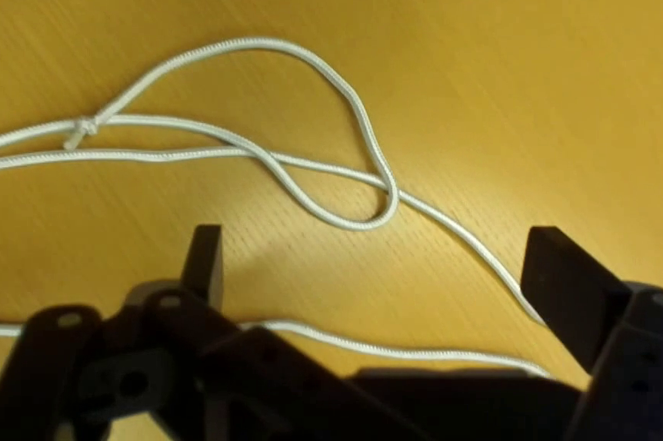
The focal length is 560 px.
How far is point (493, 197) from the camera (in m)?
0.353
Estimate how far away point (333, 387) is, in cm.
8.5
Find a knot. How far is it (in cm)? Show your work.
Pixel: (87, 128)
Opposite edges: (64, 142), (95, 119)
Size in the image = √((95 − 64)² + (142 − 119)²) = 39 px
Actual size ≈ 2.2 cm
Distance = focal length × actual size ÷ size in the image = 560 × 2.2 ÷ 39 = 31.6 cm
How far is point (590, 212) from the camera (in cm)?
36.4
